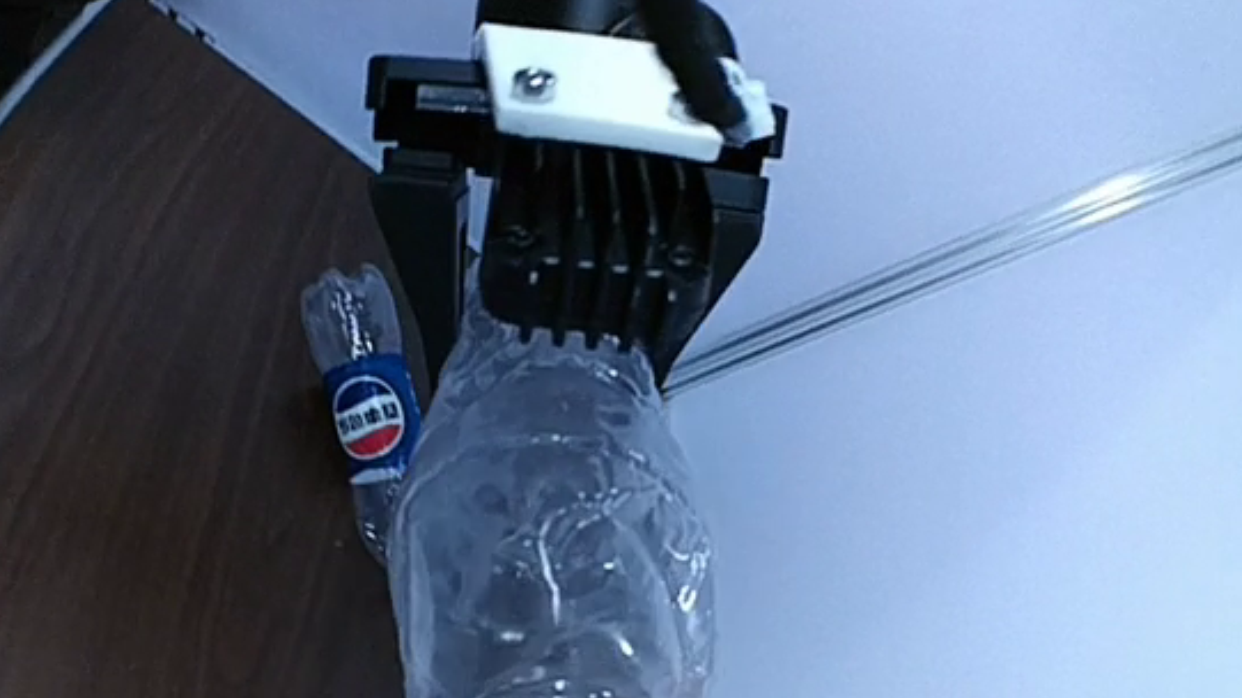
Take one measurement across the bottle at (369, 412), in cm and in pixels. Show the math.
Physical span ≈ 5.5 cm
Opposite edges: (334, 422), (416, 400)
Span in pixels = √((416 − 334)² + (422 − 400)²) = 85 px
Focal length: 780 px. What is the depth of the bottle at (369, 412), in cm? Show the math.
Distance from the camera = focal length × physical span / span in pixels = 780 × 5.5 / 85 = 50.5 cm
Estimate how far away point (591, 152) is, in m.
0.14
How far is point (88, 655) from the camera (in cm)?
34.6
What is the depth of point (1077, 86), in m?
0.53
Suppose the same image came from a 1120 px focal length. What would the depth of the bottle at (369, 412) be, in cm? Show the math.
Distance from the camera = focal length × physical span / span in pixels = 1120 × 5.5 / 85 = 72.5 cm
